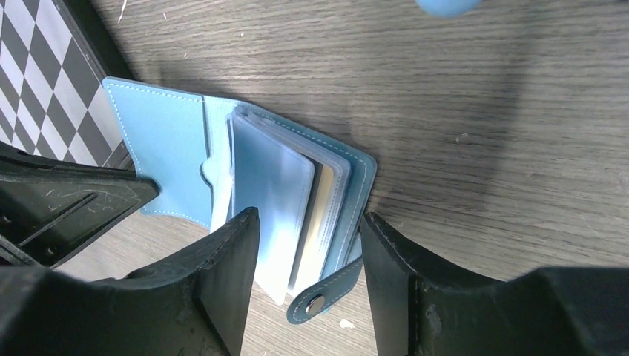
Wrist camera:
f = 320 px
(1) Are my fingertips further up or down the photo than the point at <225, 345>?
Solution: up
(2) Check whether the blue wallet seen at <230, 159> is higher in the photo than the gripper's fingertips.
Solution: yes
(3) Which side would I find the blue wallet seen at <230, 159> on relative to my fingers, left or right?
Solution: left
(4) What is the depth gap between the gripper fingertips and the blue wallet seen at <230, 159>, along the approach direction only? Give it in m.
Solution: 0.031 m
